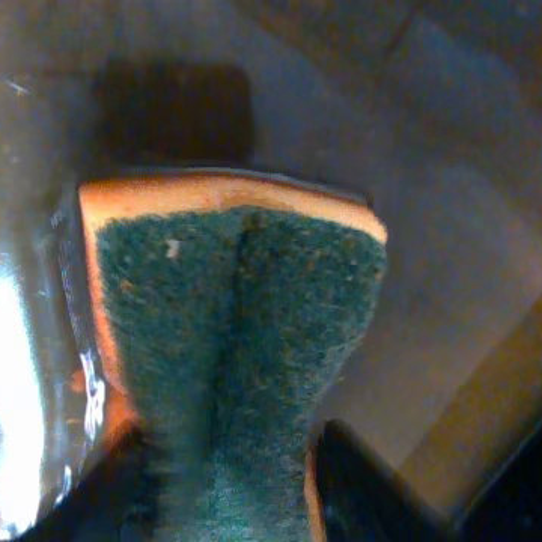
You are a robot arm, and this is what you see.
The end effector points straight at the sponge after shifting 0.7 cm to the right and 2.7 cm up.
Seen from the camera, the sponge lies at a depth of 8.0 cm.
